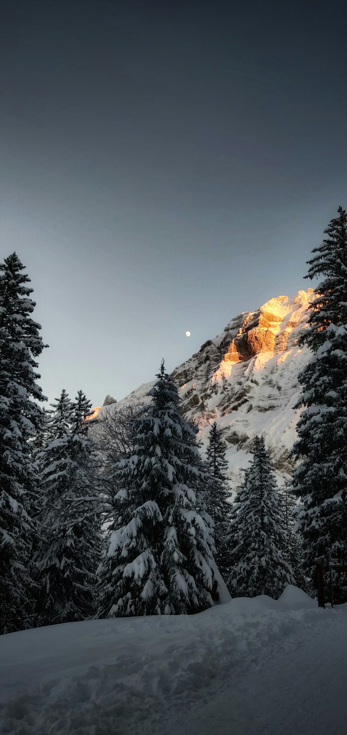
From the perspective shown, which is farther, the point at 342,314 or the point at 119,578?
the point at 342,314

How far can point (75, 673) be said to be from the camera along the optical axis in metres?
4.12

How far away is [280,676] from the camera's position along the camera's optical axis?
14.7ft

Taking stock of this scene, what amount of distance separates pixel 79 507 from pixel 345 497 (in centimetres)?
983

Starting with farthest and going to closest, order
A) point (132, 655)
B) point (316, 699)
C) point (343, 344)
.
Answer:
point (343, 344), point (132, 655), point (316, 699)

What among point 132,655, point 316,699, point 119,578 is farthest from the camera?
point 119,578

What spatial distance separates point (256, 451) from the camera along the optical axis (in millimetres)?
24750

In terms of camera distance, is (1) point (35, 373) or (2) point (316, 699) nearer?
(2) point (316, 699)

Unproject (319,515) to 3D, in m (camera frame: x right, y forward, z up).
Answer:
(5.20, 12.58, -5.26)

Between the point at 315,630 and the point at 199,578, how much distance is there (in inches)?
175

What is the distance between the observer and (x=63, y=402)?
22047 mm

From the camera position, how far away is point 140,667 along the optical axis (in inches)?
175

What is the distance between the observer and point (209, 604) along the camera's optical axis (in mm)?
10516

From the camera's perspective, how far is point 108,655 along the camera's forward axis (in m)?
4.86

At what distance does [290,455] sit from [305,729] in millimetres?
12234

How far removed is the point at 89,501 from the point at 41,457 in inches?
274

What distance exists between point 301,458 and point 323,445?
272cm

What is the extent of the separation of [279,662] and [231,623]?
2218 millimetres

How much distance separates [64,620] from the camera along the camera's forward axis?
635 inches

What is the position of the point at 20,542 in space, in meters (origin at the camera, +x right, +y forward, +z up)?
(-5.43, 12.57, -6.22)

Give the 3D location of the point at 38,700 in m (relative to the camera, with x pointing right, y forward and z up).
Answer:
(-1.34, 3.52, -3.31)

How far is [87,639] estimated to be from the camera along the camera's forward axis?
6.13 meters
